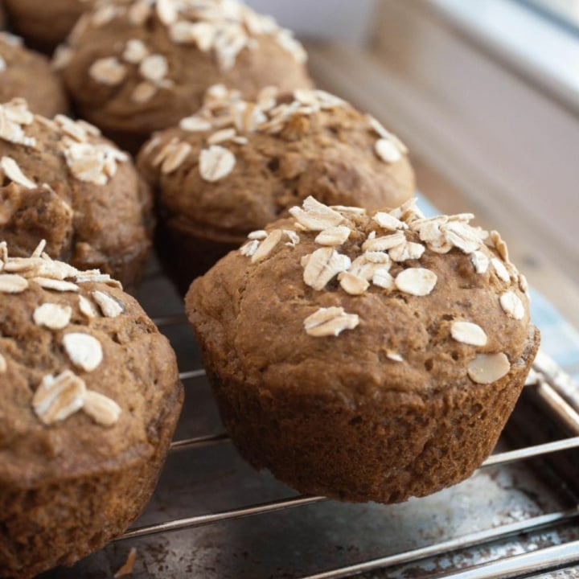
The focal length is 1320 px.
Could a parallel gripper set to 10 cm close around the muffin at (365, 347)? Answer yes or no.

Yes.

Find the depth of the muffin at (365, 347). Report lengths in centimetres.

26.5 cm, roughly.

camera to the muffin base at (370, 436) distance pls
Report lengths in centimetres.

That's 27.0 cm.

